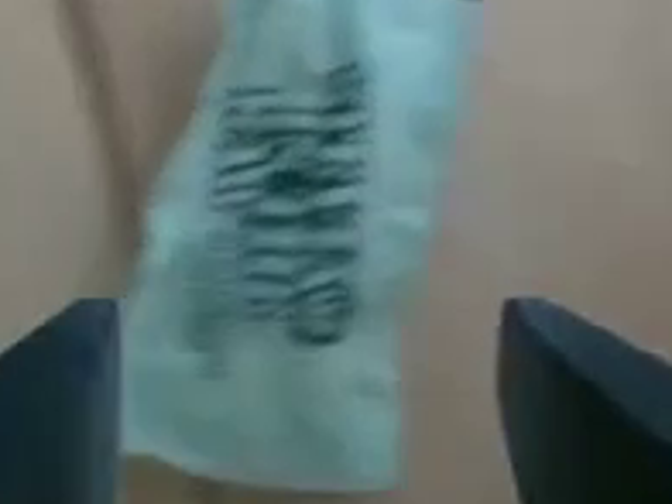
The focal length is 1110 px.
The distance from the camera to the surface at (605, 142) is 0.135 meters.
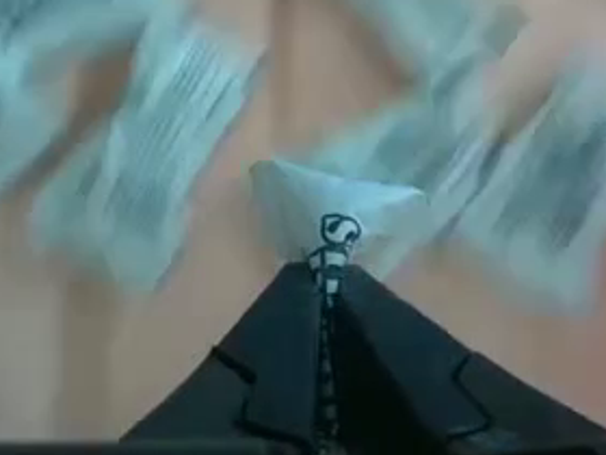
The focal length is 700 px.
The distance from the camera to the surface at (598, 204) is 0.161 meters.
